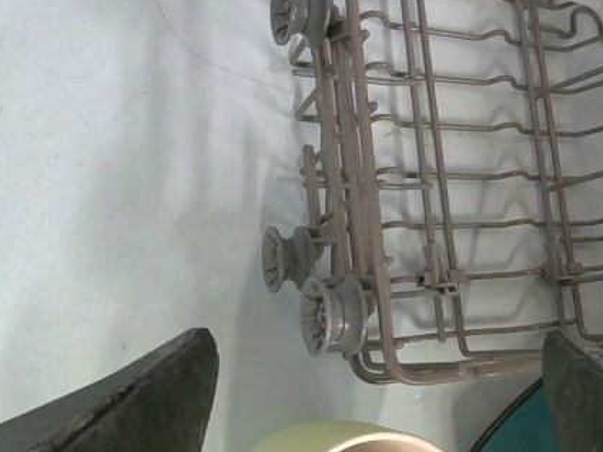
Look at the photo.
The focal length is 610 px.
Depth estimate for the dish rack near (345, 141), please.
0.246 m

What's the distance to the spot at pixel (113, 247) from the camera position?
0.284 m

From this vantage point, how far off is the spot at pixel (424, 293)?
0.319 m

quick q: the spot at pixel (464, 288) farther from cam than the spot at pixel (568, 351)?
yes

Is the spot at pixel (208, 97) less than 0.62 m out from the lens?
yes

